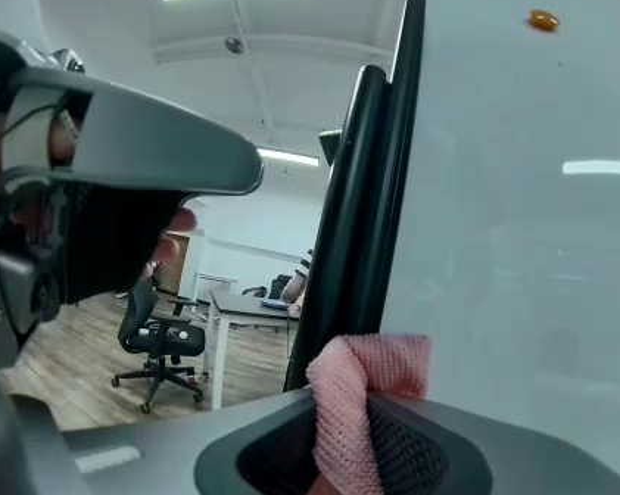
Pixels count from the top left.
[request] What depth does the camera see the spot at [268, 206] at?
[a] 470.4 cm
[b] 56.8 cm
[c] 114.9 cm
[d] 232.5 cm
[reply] a
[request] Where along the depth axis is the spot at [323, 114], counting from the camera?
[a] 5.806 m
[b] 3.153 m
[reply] b
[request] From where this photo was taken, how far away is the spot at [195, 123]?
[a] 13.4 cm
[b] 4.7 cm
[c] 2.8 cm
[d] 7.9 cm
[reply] d
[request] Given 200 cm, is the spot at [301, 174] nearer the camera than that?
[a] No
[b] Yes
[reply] a
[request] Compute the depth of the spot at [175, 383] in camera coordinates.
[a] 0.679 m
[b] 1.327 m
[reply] b
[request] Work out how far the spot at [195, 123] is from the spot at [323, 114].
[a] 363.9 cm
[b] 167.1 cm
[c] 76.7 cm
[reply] a
